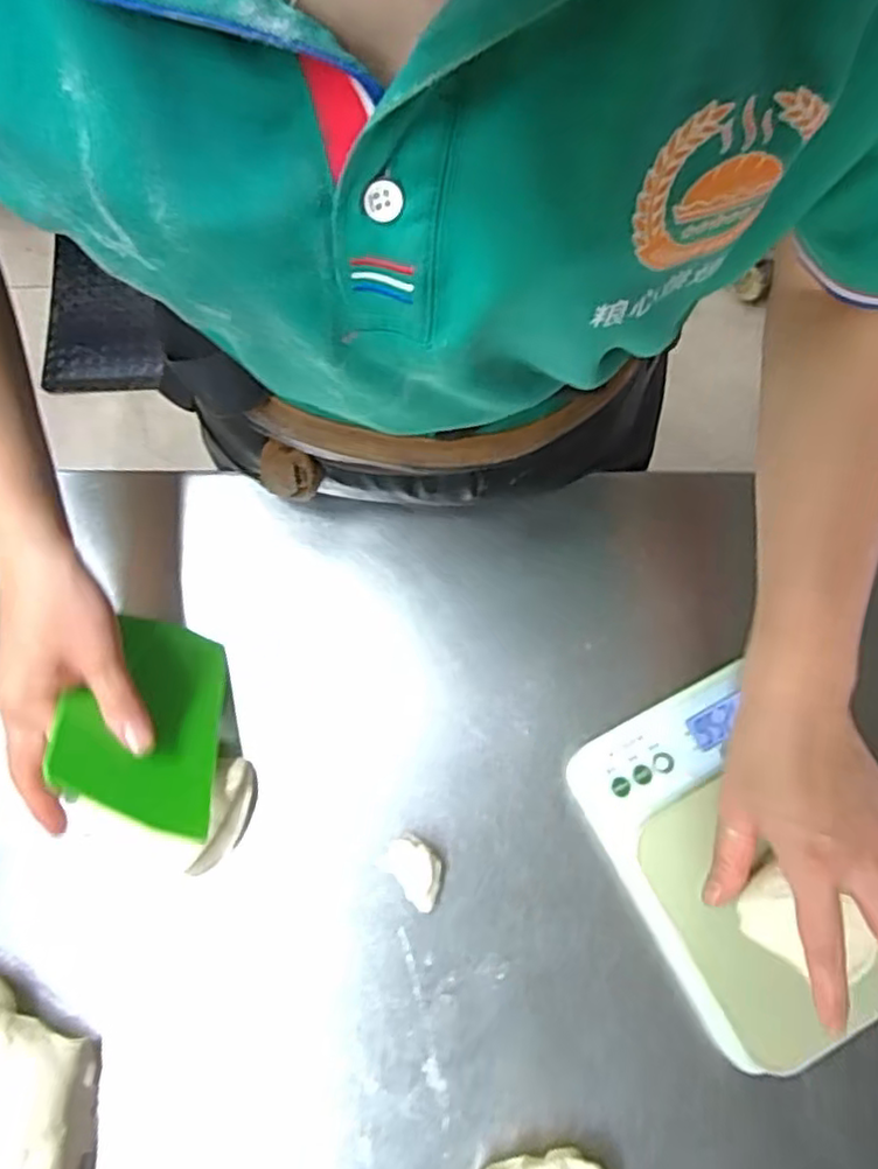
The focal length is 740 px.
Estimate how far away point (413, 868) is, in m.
0.421
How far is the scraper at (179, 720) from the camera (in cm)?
41.2
